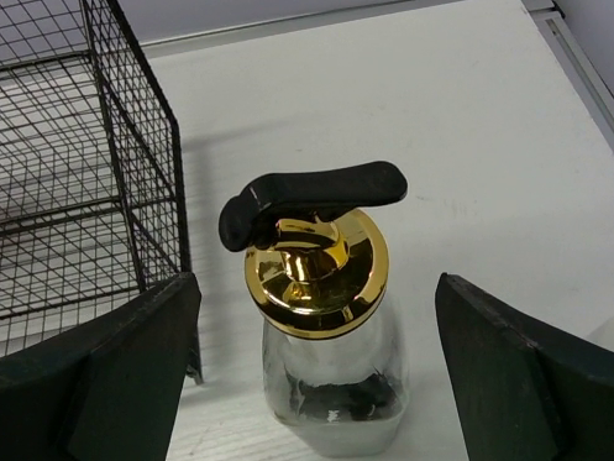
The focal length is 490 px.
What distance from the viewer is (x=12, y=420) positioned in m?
0.062

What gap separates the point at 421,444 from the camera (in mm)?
329

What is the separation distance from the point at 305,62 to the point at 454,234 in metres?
0.244

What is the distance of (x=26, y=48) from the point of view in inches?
21.21

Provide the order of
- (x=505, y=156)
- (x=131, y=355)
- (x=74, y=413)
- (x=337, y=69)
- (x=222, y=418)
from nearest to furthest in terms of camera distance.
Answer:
(x=74, y=413) < (x=131, y=355) < (x=222, y=418) < (x=505, y=156) < (x=337, y=69)

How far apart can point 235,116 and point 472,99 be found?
23.2 centimetres

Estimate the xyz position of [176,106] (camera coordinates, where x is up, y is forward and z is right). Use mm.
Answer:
(127, 496, -134)

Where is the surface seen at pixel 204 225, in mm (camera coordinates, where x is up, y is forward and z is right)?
(5, 427, -89)

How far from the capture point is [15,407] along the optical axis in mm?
63

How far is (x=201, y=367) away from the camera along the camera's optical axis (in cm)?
36.7

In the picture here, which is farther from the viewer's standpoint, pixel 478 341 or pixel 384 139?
pixel 384 139

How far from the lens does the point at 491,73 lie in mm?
475

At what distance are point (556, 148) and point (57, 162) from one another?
0.467 metres

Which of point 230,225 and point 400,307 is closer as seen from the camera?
point 230,225

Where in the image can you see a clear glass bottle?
[329,384]

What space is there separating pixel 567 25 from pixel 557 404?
59.8 cm

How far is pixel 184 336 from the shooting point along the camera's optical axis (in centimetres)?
13.5

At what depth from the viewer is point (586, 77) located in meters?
0.483
